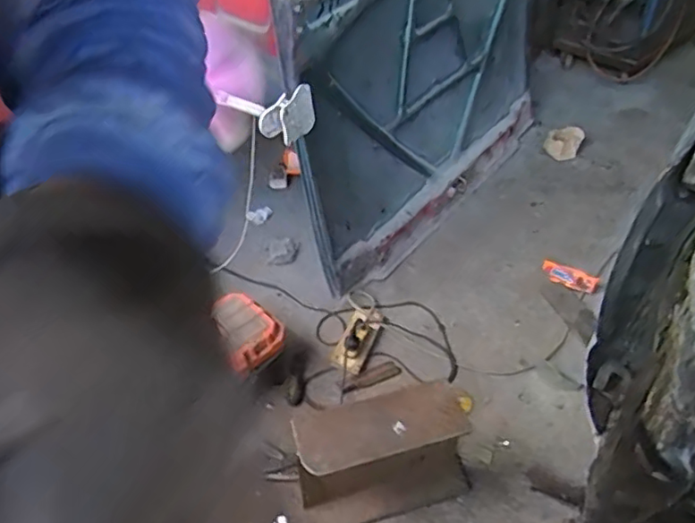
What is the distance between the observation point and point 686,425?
47.3cm

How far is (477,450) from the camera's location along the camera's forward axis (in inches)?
57.25

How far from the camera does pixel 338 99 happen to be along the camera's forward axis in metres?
1.412

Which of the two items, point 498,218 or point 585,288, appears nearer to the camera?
point 585,288

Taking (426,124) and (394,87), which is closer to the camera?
(394,87)

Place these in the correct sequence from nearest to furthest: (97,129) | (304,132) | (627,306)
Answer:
(97,129) → (627,306) → (304,132)

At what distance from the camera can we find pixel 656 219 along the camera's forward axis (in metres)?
0.716

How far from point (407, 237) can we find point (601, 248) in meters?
0.725

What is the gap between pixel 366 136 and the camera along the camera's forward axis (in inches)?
61.47

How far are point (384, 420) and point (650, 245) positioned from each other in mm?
632

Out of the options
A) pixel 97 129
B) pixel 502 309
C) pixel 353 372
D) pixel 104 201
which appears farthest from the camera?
pixel 502 309

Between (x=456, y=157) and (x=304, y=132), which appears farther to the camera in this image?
(x=456, y=157)

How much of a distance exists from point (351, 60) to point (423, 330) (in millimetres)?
759

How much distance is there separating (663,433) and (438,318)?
1.236m

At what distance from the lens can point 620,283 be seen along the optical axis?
0.792m

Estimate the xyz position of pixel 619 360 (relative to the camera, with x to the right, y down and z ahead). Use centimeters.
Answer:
(36.4, 13.0, 84.9)

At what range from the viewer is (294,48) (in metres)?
1.237

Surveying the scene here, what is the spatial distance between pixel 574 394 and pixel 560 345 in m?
0.146

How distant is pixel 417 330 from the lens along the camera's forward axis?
67.64 inches

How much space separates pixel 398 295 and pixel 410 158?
418 millimetres

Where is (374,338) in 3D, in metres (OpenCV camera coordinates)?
(0.070, 0.205, 1.659)

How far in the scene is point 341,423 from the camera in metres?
1.194

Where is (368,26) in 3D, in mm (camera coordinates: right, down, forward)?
(55, -605, 1515)
